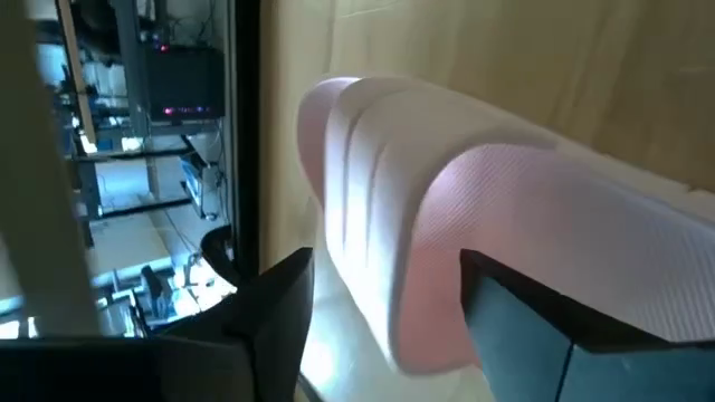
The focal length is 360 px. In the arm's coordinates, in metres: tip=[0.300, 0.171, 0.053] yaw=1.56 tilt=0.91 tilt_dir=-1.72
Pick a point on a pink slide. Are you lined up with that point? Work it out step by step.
Pink slide: pixel (587, 228)
Where the gripper would land, going straight down: (393, 267)
Gap right in the picture ≈ 0.034 m
Gap up in the picture ≈ 0.010 m
Picture right, in the arm's axes = (cos(yaw), sin(yaw)) = (cos(1.56), sin(1.56)) = (0.011, 1.000)
Picture up, in the arm's axes = (-sin(yaw), cos(yaw)) = (-1.000, 0.011)
Move = gap right × picture right + gap up × picture up = 0.034 × (0.011, 1.000) + 0.010 × (-1.000, 0.011) = (-0.010, 0.034) m
New position = tip + move = (0.300, 0.171) + (-0.010, 0.034) = (0.290, 0.205) m
Distance to move = √((-0.010)² + 0.034²) = 0.035 m
Lined up (within 0.02 m)? 0.035 ≥ 0.02, so no
